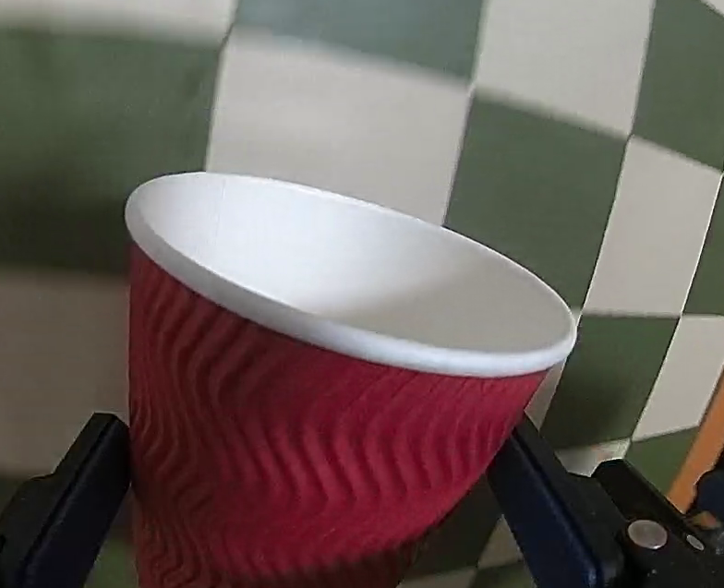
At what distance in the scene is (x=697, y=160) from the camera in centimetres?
25.6

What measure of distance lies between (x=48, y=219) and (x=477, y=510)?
24.3cm

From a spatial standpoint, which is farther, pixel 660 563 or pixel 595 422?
pixel 595 422

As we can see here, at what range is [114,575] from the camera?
0.709 feet

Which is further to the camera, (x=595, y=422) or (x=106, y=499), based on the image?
(x=595, y=422)

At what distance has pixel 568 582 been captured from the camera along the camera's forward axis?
0.08 m

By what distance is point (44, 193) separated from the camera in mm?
156

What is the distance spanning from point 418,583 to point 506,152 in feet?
0.75

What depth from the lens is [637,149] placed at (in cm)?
23.6

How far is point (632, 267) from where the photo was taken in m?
0.26

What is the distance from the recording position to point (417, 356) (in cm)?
7.1

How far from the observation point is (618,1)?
206mm

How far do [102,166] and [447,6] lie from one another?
12.9cm

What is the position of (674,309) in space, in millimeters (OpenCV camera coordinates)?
(177, 10, 287)

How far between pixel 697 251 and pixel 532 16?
170 mm

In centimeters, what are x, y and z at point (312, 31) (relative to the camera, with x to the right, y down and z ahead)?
(-1.5, -8.4, 16.9)

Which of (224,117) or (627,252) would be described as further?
(627,252)
